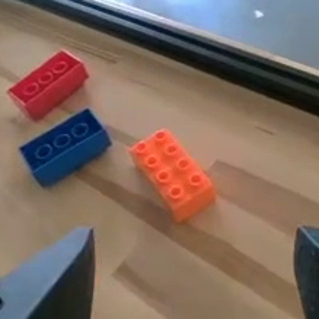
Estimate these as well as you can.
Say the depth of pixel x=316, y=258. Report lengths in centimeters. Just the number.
9.1
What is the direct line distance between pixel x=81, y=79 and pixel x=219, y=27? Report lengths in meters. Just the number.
1.521
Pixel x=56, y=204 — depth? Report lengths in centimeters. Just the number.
35.5
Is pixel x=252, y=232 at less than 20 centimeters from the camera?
no
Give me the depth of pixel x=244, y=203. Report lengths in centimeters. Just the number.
32.4
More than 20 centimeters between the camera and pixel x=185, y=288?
yes
